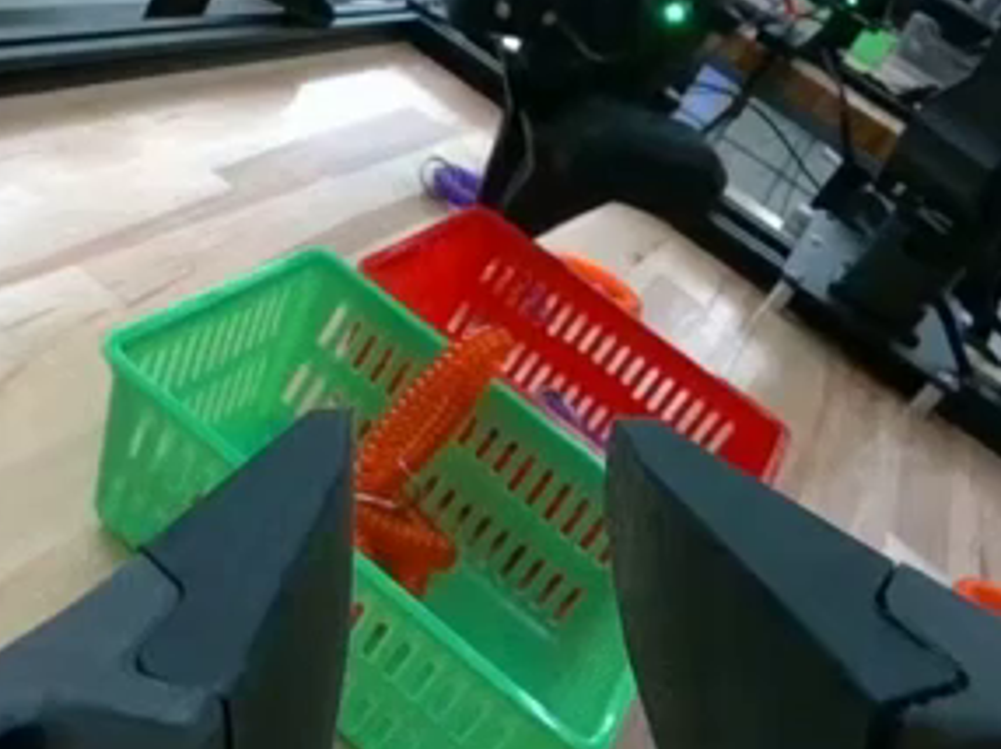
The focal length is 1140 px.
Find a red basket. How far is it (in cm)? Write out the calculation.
Pixel: (467, 271)
Edges: (551, 391), (615, 304)
Apparent size = sqrt((615 - 551)^2 + (391 - 304)^2) = 108 px
Real size ≈ 4.4 cm
Depth = focal length * real size / apparent size = 1140 * 4.4 / 108 = 46.4 cm
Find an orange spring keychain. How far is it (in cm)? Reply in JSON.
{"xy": [397, 533], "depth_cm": 32.2}
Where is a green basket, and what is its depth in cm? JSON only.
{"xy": [488, 673], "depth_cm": 24.9}
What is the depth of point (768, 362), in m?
0.648
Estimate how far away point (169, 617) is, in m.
0.066
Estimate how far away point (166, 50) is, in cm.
57.3
